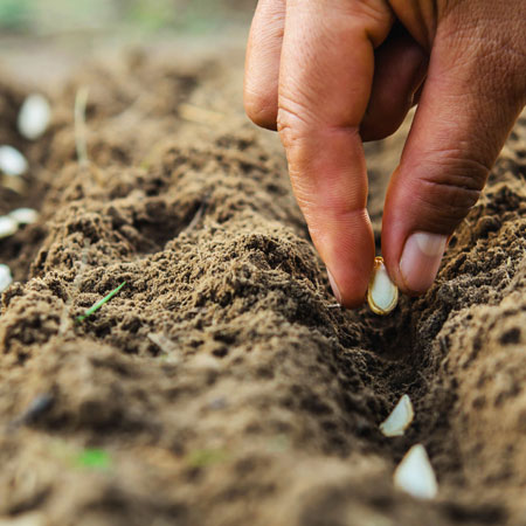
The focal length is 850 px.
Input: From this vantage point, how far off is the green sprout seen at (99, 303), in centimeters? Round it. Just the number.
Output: 25
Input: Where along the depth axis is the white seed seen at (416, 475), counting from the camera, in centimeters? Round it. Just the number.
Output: 21
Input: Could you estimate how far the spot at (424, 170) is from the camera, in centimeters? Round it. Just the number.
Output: 25
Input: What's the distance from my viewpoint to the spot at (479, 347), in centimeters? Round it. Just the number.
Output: 23
